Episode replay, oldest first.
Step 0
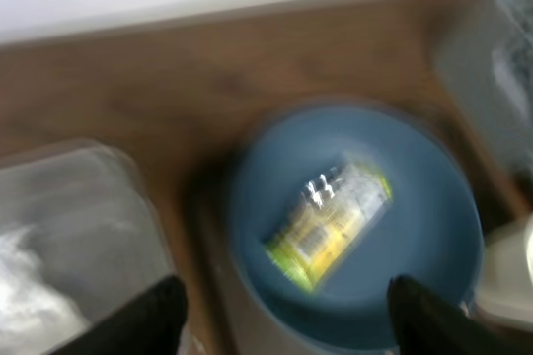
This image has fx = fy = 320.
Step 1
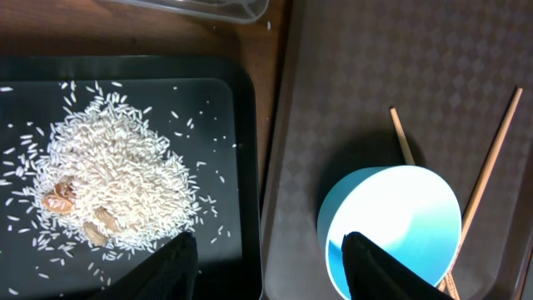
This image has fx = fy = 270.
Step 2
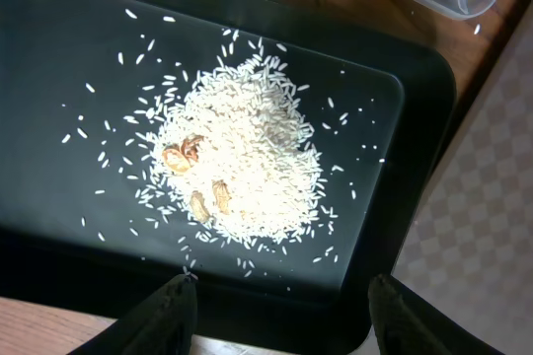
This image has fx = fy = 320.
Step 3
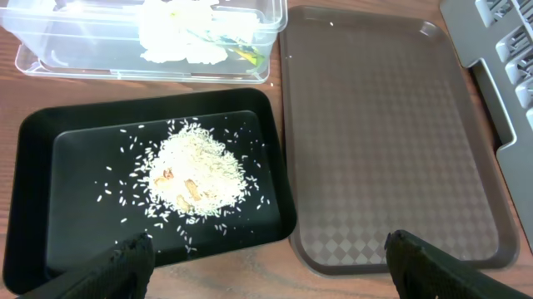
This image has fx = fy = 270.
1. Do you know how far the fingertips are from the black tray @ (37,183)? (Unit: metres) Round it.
Approximately 0.31 m.
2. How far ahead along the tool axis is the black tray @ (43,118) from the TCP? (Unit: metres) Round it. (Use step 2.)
Approximately 0.12 m.
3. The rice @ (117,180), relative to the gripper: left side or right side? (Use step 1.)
Left.
